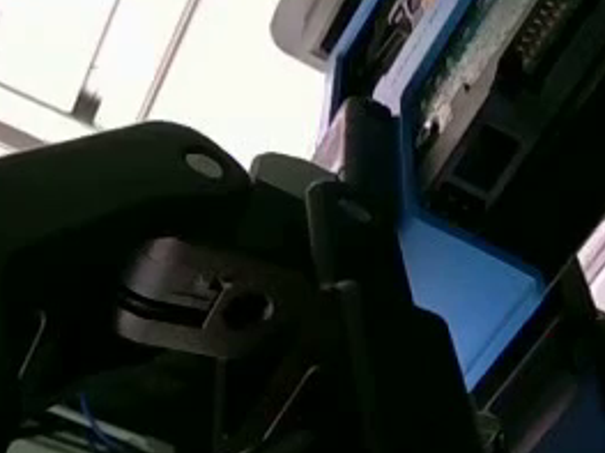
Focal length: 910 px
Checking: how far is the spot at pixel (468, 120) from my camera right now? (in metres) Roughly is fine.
About 0.12m.

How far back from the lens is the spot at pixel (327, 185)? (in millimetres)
118mm.

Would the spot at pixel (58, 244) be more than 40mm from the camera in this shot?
Yes

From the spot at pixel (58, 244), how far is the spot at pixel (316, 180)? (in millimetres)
About 44mm, straight-line.

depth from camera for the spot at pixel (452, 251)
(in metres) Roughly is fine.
0.12m, roughly.

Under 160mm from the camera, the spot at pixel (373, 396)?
Yes

